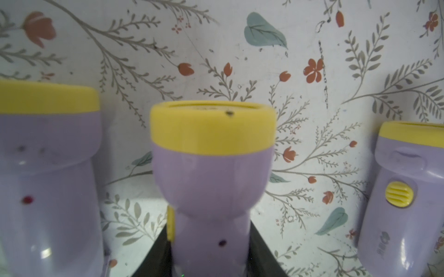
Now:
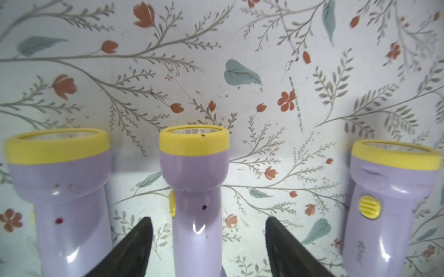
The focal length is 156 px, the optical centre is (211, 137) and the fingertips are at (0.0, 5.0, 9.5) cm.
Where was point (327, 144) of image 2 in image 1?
[352, 125]
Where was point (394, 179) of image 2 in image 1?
[434, 162]
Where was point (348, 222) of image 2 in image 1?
[367, 212]
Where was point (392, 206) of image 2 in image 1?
[426, 193]
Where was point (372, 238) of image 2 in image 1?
[399, 229]
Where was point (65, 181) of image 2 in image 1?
[34, 142]
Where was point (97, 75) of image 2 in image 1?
[83, 17]
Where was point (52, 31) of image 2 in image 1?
out of view
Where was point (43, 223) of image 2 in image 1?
[6, 200]
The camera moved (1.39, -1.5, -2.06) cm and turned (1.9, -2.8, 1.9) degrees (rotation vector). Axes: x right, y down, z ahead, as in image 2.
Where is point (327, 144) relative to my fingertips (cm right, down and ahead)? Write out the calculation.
Match in image 1: (352, 125)
Lens distortion: small
Corrected for the turn = (352, 125) rotated by (-1.9, 2.8, -1.9) degrees = (366, 125)
Parallax in x = 366 − 327 = 39 px
Pixels from centre = 366 − 211 = 155 px
Depth = (focal length × move right − pixels from centre × move ahead) ÷ parallax = (156 × 1.39 − 155 × (-2.06)) ÷ 39 = (216.84 − (-319.3)) ÷ 39 = 536.14 ÷ 39 = 13.7 cm
Right of the camera = (x − centre x) × depth ÷ focal length = (327 − 211) × 13.7 ÷ 156 = 10.2 cm
Down from the camera = (y − centre y) × depth ÷ focal length = (144 − 137) × 13.7 ÷ 156 = 0.6 cm
From the fingertips = (right, down, depth) − fingertips = (10.2, 0.6, 13.7) − (0.0, 5.0, 9.5) = (10.2, -4.4, 4.2) cm
Between the fingers? no
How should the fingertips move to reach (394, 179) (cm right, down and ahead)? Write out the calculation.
Match in image 1: (434, 162)
Lens distortion: small
Corrected for the turn = (434, 162) rotated by (-1.9, 2.8, -1.9) degrees = (461, 161)
Parallax in x = 461 − 394 = 67 px
Pixels from centre = 461 − 211 = 250 px
Depth = (focal length × move right − pixels from centre × move ahead) ÷ parallax = (156 × 1.39 − 250 × (-2.06)) ÷ 67 = (216.84 − (-515)) ÷ 67 = 731.84 ÷ 67 = 10.9 cm
Right of the camera = (x − centre x) × depth ÷ focal length = (394 − 211) × 10.9 ÷ 156 = 12.8 cm
Down from the camera = (y − centre y) × depth ÷ focal length = (179 − 137) × 10.9 ÷ 156 = 2.9 cm
From the fingertips = (right, down, depth) − fingertips = (12.8, 2.9, 10.9) − (0.0, 5.0, 9.5) = (12.8, -2.1, 1.4) cm
Between the fingers? no
